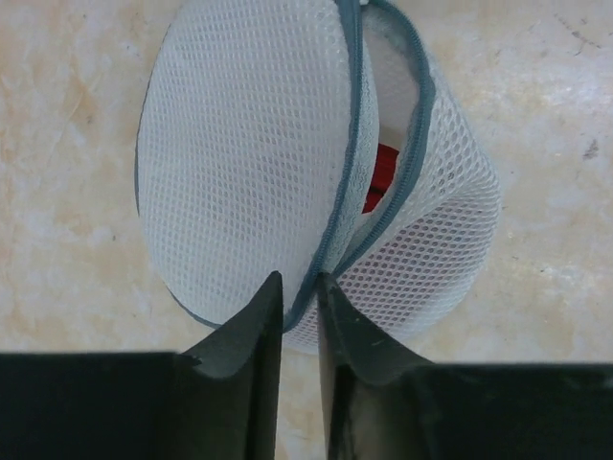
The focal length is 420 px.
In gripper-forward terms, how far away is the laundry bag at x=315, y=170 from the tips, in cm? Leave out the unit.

3.0

